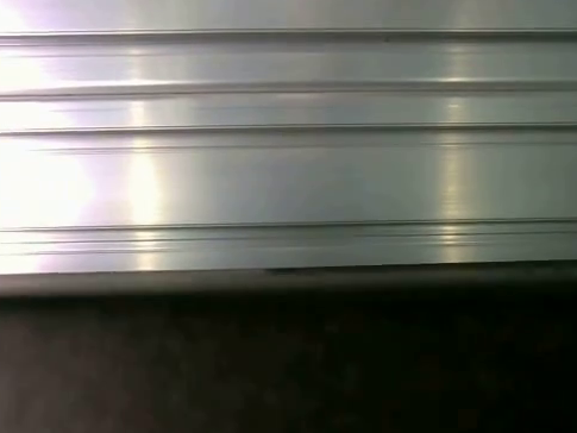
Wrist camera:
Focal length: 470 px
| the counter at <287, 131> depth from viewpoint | 8 inches |
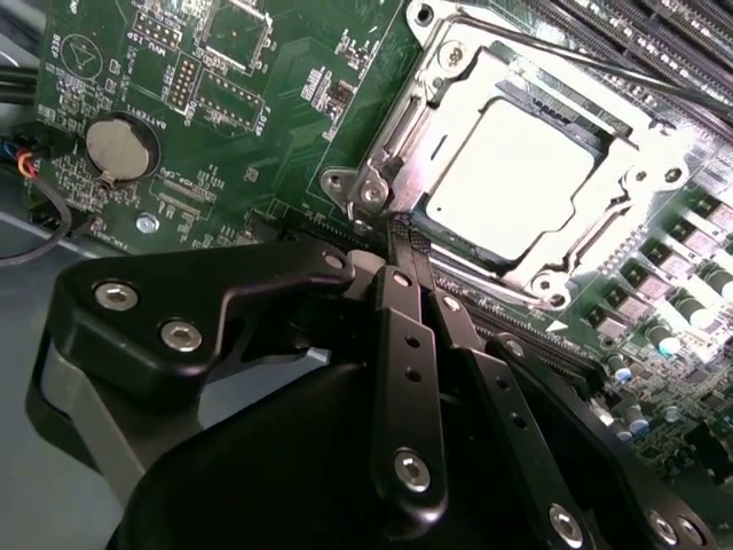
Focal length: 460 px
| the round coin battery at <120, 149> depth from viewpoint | 6 inches |
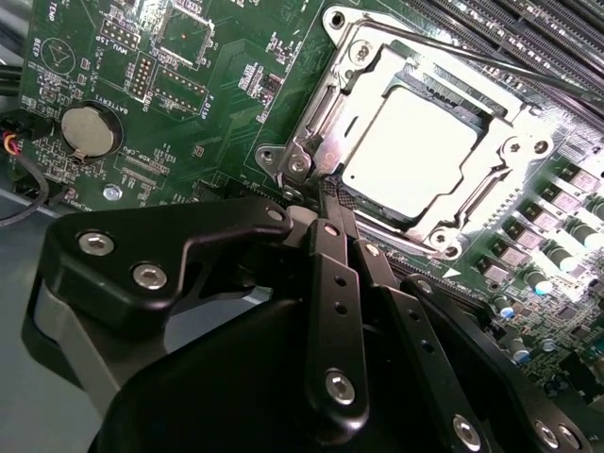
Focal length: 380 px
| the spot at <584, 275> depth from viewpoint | 7 inches |
